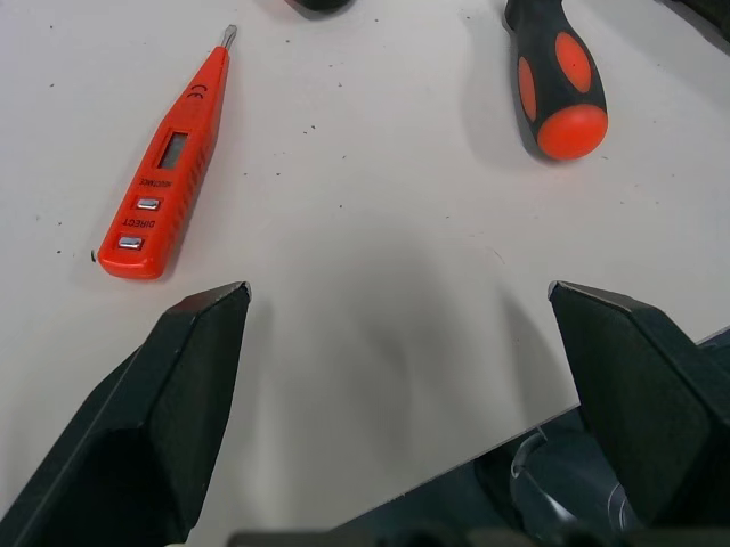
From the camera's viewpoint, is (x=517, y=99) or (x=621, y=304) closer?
(x=621, y=304)

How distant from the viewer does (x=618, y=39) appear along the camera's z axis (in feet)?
0.608

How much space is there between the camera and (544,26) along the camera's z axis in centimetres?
16.5

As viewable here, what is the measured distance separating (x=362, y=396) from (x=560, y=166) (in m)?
0.106

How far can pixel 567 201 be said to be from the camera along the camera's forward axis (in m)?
0.152

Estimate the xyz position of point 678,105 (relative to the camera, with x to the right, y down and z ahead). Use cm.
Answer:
(12.0, -6.5, 17.0)

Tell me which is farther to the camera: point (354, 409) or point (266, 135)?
point (266, 135)

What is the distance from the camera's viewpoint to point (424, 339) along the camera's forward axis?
0.425ft

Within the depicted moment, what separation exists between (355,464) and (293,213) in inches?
3.07

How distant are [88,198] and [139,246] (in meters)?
0.036

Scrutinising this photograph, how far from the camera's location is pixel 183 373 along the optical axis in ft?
0.219

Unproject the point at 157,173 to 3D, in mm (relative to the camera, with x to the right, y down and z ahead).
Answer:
(-65, -31, 140)

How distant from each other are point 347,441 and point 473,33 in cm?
16.8

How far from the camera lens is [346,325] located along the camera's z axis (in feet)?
0.428

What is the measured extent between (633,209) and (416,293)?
0.082m

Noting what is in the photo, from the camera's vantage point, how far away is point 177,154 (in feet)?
0.474

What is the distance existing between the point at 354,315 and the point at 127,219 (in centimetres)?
7.2

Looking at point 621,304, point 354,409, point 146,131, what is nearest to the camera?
point 621,304

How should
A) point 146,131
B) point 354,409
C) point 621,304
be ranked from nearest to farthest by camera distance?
point 621,304, point 354,409, point 146,131

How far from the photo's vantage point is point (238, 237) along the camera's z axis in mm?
141

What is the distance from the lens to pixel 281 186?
0.150m

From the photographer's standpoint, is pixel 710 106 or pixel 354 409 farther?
pixel 710 106

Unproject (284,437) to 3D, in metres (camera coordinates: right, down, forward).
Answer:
(-0.021, 0.042, 0.117)
